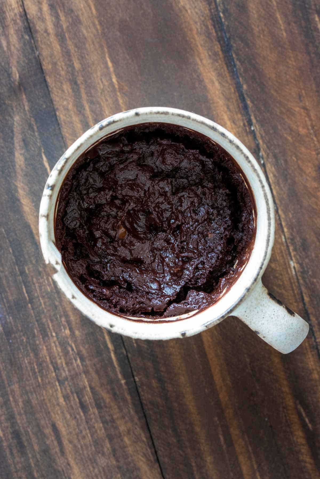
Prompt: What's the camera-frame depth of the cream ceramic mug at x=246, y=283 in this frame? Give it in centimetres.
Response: The z-distance from the camera to the cream ceramic mug at x=246, y=283 is 18.4 centimetres.

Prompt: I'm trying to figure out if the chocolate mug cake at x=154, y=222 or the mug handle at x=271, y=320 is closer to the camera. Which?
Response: The chocolate mug cake at x=154, y=222 and the mug handle at x=271, y=320 differ in depth, and the closer of them is the mug handle.

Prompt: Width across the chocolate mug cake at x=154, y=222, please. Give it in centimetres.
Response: A grasp on the chocolate mug cake at x=154, y=222 requires a jaw opening of about 8.6 centimetres.

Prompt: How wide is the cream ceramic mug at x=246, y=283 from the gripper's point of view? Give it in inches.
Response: For the cream ceramic mug at x=246, y=283, the width is 3.3 inches.

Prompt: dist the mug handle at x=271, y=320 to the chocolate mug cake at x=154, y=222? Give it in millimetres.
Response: The real-world distance between the mug handle at x=271, y=320 and the chocolate mug cake at x=154, y=222 is approximately 72 millimetres.

